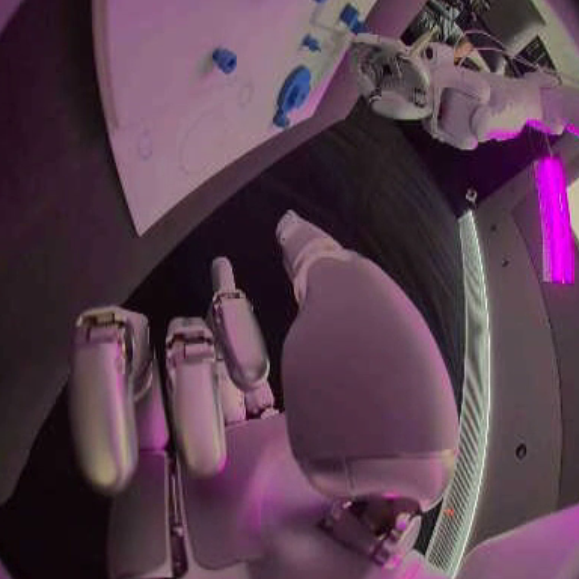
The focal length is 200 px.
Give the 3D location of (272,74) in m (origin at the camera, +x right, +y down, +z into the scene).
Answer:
(-0.017, -0.199, 0.185)

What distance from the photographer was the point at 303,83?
0.228m

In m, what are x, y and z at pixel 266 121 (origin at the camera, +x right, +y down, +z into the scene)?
(-0.032, -0.195, 0.254)

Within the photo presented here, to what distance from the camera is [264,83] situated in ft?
0.615

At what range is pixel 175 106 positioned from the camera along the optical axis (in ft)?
0.383

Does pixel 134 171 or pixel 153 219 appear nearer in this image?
pixel 134 171

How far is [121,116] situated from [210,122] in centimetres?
10.6

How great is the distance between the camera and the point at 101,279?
0.521 ft

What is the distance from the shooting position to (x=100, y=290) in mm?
164

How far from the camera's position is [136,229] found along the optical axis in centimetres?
17.0

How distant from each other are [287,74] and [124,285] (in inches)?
11.78

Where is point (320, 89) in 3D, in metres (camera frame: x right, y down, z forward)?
(0.062, -0.308, 0.318)

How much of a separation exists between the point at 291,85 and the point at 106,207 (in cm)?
23.9

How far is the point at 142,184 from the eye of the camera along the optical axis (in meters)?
0.141

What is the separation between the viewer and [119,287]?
0.197m

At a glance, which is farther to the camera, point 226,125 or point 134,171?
point 226,125

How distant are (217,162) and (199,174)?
0.097 feet

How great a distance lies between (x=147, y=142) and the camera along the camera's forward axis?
11.7 cm

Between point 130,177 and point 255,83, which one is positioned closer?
point 130,177

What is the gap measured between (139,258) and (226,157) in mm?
153
